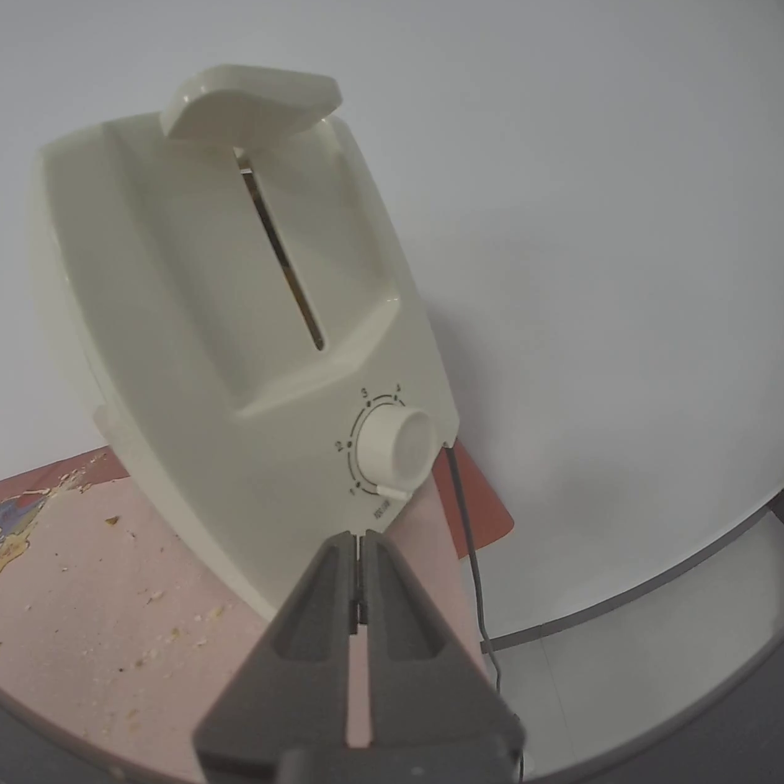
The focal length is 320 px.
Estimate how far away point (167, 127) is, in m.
0.06
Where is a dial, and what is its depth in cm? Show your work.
Position in the image: (391, 450)
Endpoints: (381, 489), (410, 407)
Size in the image = sqrt((410 - 381)^2 + (489 - 407)^2) = 87 px
Actual size ≈ 2.8 cm
Distance = focal length * actual size / size in the image = 320 * 2.8 / 87 = 10.3 cm
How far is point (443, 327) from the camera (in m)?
0.29
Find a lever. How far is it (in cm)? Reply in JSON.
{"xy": [252, 103], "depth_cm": 6.2}
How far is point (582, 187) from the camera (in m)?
0.22
